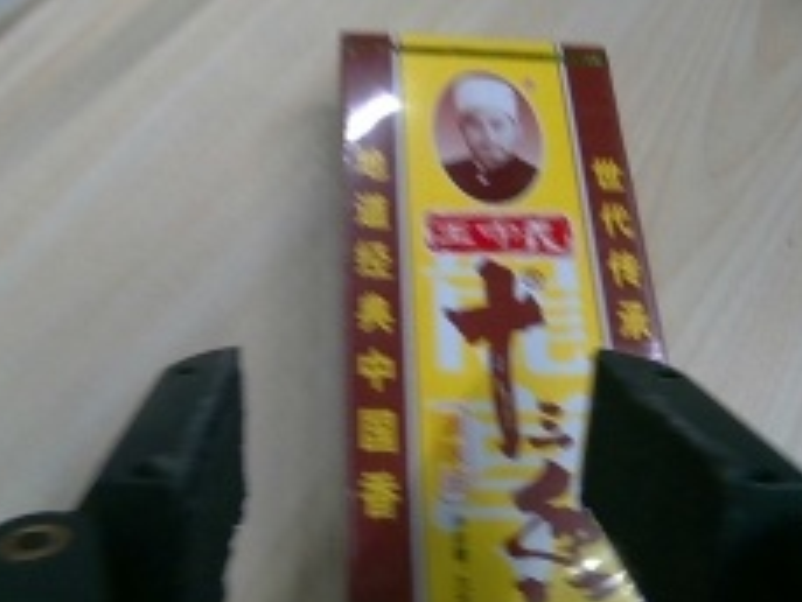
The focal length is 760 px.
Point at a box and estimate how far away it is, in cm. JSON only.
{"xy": [495, 264], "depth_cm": 14.3}
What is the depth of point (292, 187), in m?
0.175
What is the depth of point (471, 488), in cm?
12.6
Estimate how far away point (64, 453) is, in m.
0.146
